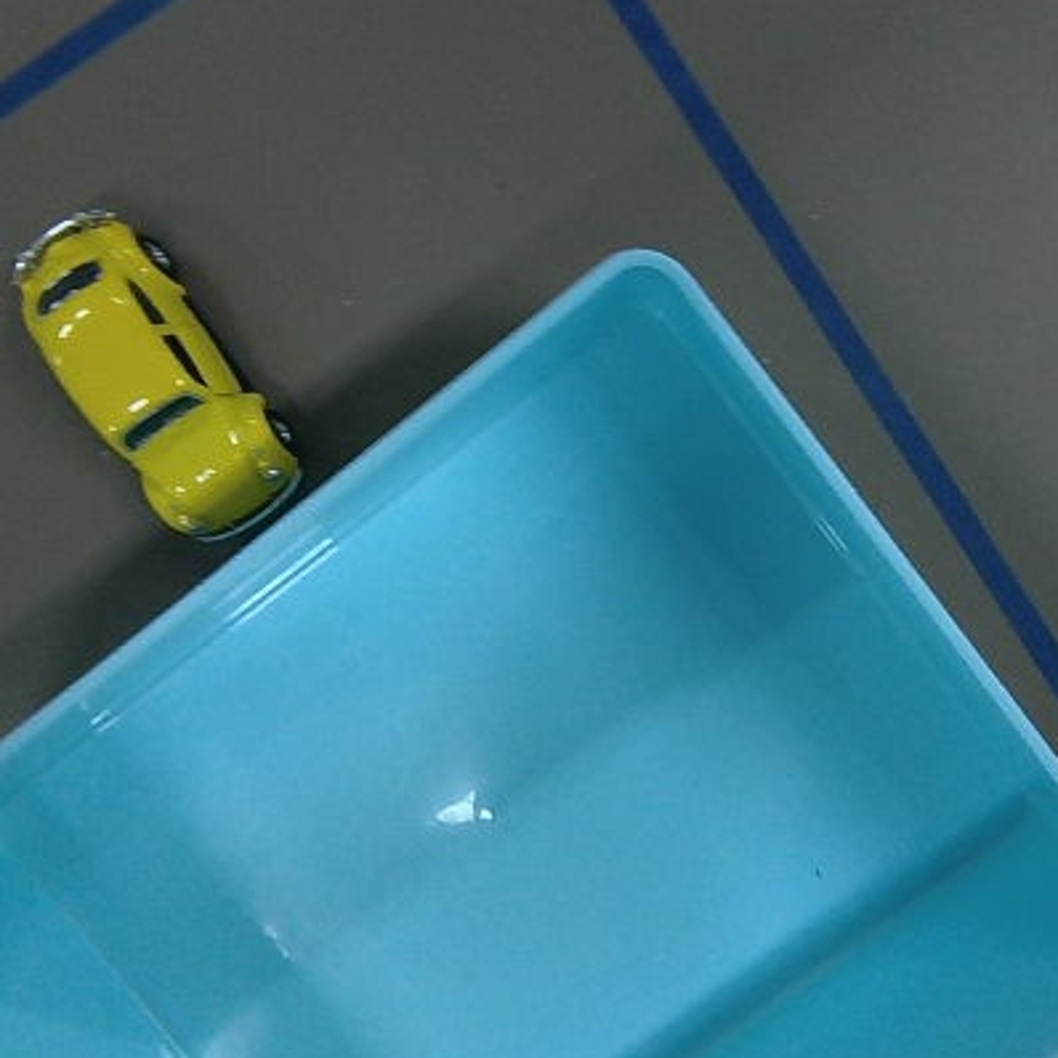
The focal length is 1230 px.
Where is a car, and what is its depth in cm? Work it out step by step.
Pixel: (115, 328)
Edge pixels: (88, 420), (210, 336)
Size in pixels = √((210 - 88)² + (420 - 336)²) = 148 px
Real size ≈ 4.4 cm
Depth = focal length × real size / size in pixels = 1230 × 4.4 / 148 = 36.6 cm
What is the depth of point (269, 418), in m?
0.389
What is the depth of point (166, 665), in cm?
40.1
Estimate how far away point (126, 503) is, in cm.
41.3
